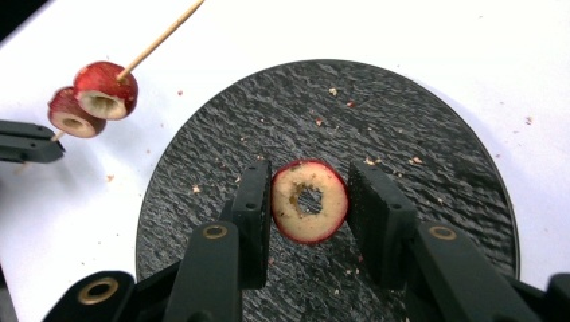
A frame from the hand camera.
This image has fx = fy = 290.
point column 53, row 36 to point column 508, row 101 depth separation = 0.16 metres
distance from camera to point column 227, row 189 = 0.19 metres
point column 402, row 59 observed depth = 0.20 metres
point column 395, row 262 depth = 0.07 metres
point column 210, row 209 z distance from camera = 0.19 metres
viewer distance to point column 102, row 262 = 0.22 metres
